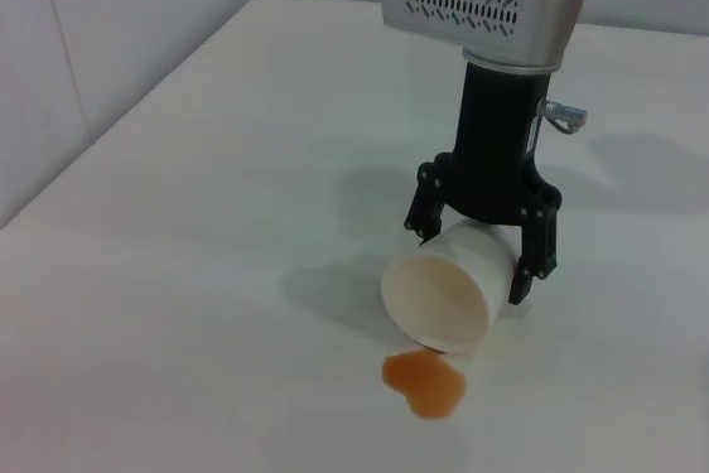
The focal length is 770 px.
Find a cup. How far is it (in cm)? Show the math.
Location: (442, 295)
Edges: (397, 326), (514, 260)
Apparent size = √((514 − 397)² + (326 − 260)²) = 134 px
Real size ≈ 8.4 cm
Distance from the camera = focal length × real size ÷ apparent size = 770 × 8.4 ÷ 134 = 48.3 cm
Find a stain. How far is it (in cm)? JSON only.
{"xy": [427, 385], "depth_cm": 46.3}
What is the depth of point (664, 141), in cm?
70.2
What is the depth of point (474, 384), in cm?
46.5
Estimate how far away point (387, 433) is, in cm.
43.4
